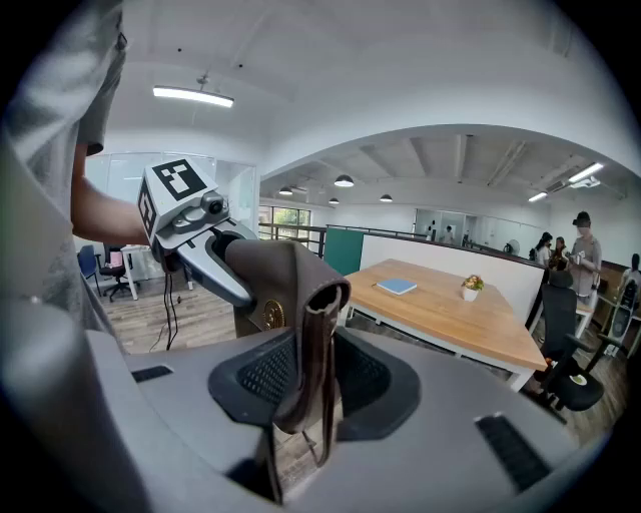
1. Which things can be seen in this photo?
In view are grippers, a brown leather-like item, a table, a small potted plant, office chairs, ceiling lights and several people.
2. Farther one, the spot at (204,237) or the gold emblem at pixel (269,315)? Reply in plain English.
In terms of distance to the camera, between the spot at (204,237) and the gold emblem at pixel (269,315) the larger belongs to the spot at (204,237).
3. How far back from the lens is the spot at (193,291)? In cm, please. Reply in plain English.
The camera is separated from the spot at (193,291) by 189.8 centimeters.
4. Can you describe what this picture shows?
A fisheye view of a bright, white-walled office shows a brown leather-like item held up close by grippers, with a person's arm at the left and people and furniture in the background.
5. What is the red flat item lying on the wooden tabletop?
The flat item on the wooden tabletop is blue, not red, and it looks like a book or notebook.
